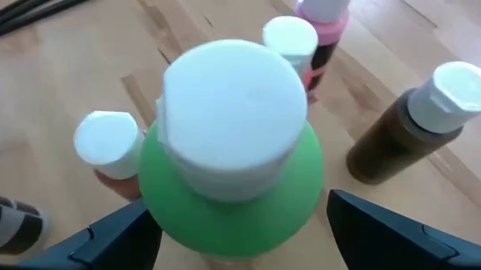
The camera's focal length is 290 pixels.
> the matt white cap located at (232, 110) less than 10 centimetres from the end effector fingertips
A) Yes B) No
A) Yes
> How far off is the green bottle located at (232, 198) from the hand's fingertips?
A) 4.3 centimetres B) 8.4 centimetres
A) 4.3 centimetres
